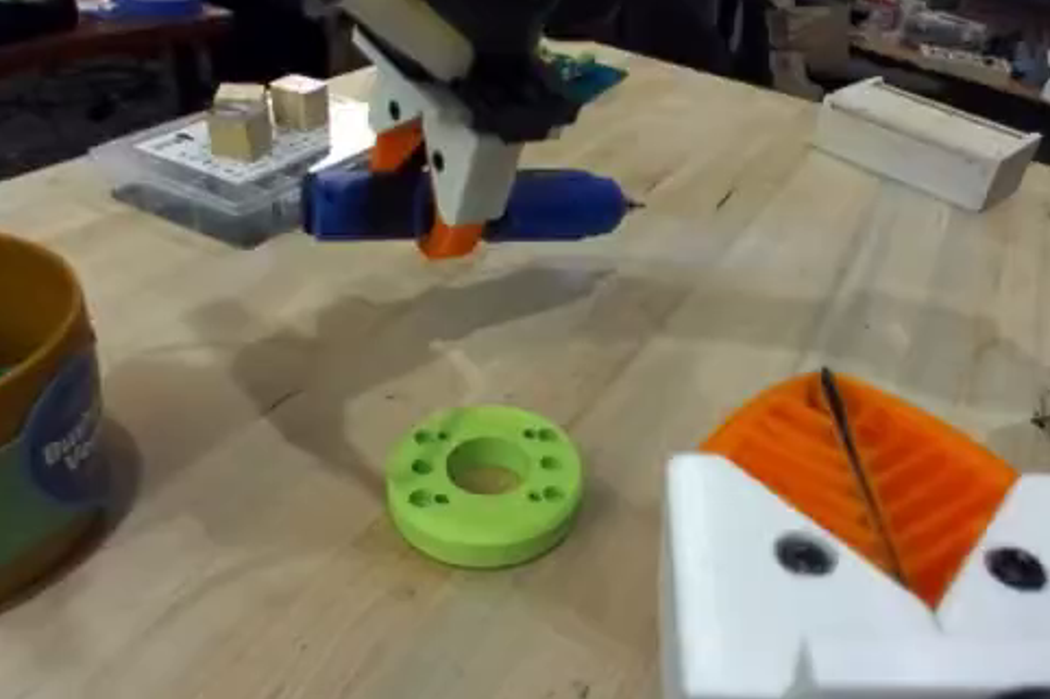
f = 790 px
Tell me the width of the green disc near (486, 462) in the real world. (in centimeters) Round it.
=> Probably around 8 cm.
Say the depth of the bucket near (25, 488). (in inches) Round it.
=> Its depth is about 11 in.
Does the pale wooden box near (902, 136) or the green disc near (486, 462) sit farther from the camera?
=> Probably the pale wooden box.
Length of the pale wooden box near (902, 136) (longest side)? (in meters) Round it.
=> I make the pale wooden box near (902, 136) about 0.20 m.
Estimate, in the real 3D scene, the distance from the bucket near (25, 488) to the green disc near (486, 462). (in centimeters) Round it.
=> approx 18 cm
